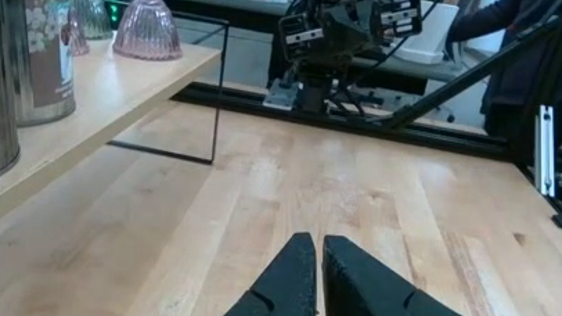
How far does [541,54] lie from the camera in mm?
718

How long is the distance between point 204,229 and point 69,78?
21.8 centimetres

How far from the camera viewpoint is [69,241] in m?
0.394

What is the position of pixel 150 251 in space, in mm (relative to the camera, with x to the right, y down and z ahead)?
(-119, 85, 402)

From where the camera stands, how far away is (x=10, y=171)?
0.204m

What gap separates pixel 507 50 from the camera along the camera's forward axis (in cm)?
70.0

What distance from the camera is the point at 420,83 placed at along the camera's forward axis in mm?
1067

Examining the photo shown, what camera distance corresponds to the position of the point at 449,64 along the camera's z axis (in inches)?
44.19

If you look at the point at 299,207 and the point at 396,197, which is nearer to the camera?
the point at 299,207

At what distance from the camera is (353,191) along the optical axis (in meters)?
0.580

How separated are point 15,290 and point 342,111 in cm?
59.8

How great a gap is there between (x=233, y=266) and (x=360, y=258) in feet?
1.070

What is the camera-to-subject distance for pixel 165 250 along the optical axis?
40.6 cm

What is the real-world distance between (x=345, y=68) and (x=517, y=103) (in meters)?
0.304

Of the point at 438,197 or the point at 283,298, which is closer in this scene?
the point at 283,298

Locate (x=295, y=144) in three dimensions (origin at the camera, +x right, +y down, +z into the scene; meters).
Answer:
(0.022, -0.020, 0.694)

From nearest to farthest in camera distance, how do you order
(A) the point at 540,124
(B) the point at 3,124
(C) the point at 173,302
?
(B) the point at 3,124, (C) the point at 173,302, (A) the point at 540,124

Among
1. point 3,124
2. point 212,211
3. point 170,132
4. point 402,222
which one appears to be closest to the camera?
point 3,124

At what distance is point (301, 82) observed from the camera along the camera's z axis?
0.810 metres

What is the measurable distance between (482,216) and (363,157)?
0.629ft

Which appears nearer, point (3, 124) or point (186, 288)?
point (3, 124)

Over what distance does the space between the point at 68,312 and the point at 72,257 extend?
0.067m

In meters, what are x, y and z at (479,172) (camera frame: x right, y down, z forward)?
(0.315, 0.023, 0.714)
